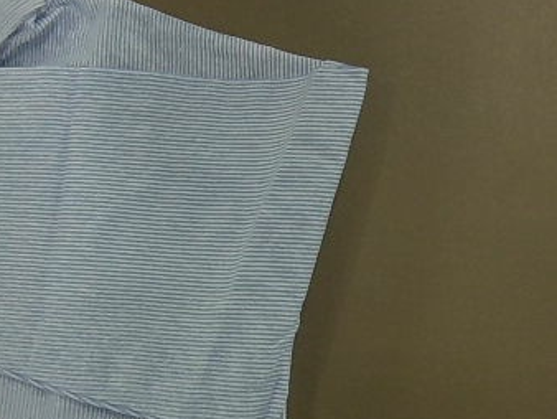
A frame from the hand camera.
**Question:** How far does pixel (241,310) lie from the point of view of this shot? Tell me briefly.
**Answer:** Roughly 41.5 cm.

**Question:** Tell me the distance from the camera to pixel (172,248). Tell me briefly.
**Answer:** The depth is 43.5 cm.

**Question:** Distance of pixel (358,33) relative to pixel (53,264)? Tell me briefly.
**Answer:** Around 22.0 cm, point to point.

